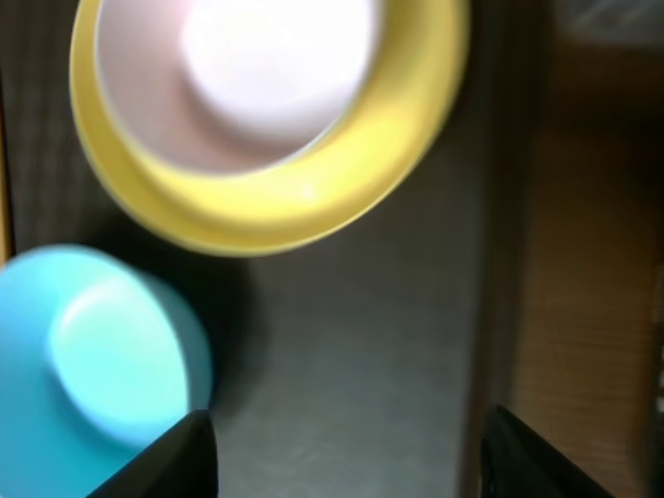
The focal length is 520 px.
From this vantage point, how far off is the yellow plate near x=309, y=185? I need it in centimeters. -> 24.4 cm from the camera.
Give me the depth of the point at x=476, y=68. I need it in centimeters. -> About 22.9 cm.
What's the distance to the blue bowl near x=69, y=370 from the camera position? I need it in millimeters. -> 272 mm from the camera.
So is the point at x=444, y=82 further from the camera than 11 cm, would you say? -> yes
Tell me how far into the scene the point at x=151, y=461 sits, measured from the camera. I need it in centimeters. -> Somewhere near 7.2 cm.
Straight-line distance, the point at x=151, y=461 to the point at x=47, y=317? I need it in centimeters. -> ~22.5 cm
